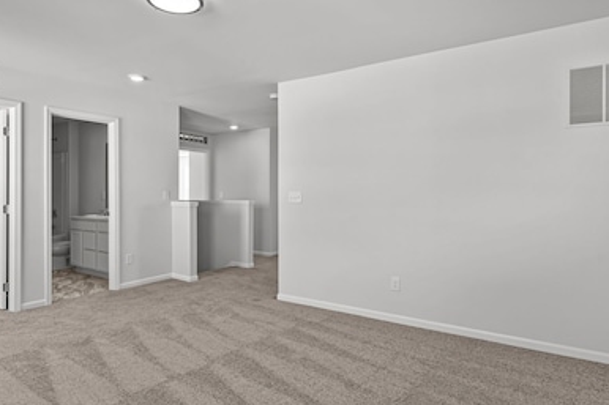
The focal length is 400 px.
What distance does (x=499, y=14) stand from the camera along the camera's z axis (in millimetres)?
2931

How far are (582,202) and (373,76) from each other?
2.08 m

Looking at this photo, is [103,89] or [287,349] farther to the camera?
[103,89]

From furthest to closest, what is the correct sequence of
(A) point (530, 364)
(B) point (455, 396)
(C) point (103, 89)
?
(C) point (103, 89) → (A) point (530, 364) → (B) point (455, 396)

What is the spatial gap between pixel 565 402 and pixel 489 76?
7.95ft

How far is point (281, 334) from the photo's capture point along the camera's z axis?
11.4 feet

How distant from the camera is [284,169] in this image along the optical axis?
461 centimetres

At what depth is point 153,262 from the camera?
5399 millimetres

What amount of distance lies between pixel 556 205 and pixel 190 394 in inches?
116

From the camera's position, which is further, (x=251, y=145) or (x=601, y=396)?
(x=251, y=145)

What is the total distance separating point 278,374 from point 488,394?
129 centimetres

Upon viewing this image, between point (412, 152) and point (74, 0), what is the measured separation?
2.96m

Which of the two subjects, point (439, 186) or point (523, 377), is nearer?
point (523, 377)

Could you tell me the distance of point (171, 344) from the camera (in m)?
3.19

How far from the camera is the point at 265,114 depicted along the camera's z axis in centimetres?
647

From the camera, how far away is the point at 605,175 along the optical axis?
3.02m

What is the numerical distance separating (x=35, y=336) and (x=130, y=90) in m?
3.00

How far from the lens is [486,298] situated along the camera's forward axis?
11.4 ft

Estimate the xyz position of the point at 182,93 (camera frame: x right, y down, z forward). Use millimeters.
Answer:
(-1598, -1413, 5064)

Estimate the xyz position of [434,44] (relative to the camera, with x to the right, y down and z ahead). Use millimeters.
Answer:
(1109, -1370, 3506)

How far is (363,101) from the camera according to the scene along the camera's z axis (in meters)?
4.08

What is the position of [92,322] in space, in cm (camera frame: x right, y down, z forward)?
(-202, 113, 372)

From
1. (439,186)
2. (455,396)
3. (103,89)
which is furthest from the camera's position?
(103,89)
